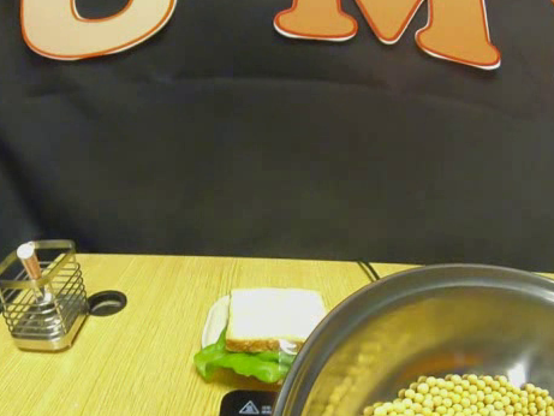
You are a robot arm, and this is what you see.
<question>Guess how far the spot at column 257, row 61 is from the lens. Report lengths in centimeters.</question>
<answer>52.7 cm</answer>
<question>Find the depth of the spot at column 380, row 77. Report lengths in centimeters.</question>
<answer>53.8 cm</answer>
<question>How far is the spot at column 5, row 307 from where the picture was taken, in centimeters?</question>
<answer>31.6 cm</answer>
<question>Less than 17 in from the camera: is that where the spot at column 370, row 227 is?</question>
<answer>no</answer>
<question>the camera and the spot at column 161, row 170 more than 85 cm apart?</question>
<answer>no</answer>
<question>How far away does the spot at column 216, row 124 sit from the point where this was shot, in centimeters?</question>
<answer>56.3 cm</answer>
